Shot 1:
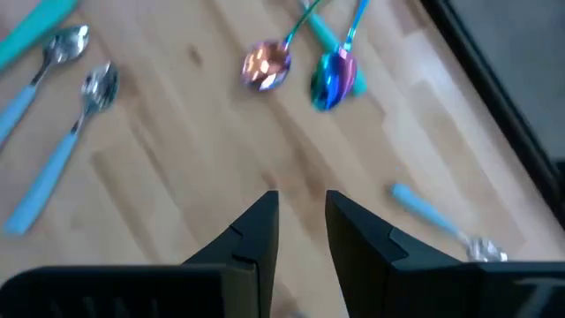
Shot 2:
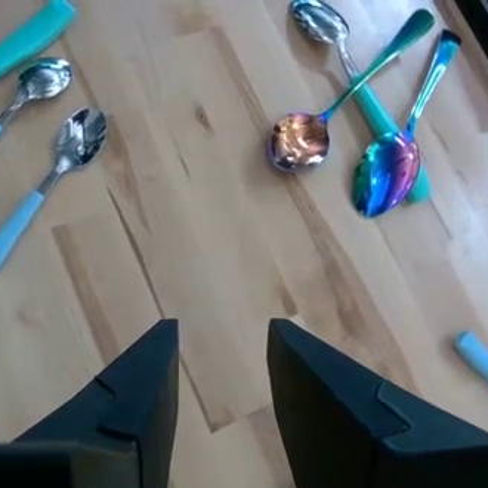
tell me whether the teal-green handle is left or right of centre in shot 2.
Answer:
left
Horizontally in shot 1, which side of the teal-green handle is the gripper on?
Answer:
right
